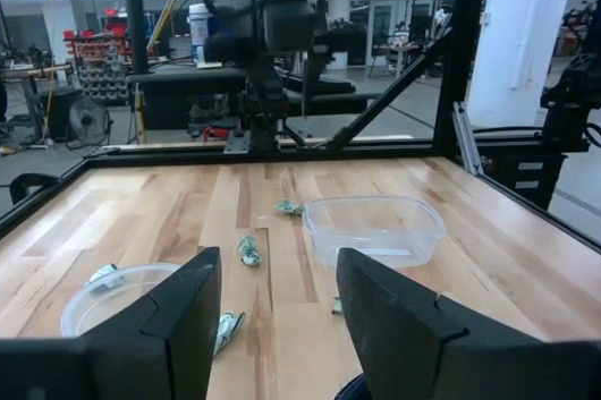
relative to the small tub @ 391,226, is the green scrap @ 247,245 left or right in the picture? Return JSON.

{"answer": "left"}

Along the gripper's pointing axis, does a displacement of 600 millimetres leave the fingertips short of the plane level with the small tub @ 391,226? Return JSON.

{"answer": false}

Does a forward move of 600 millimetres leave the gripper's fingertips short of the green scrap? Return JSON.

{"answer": false}

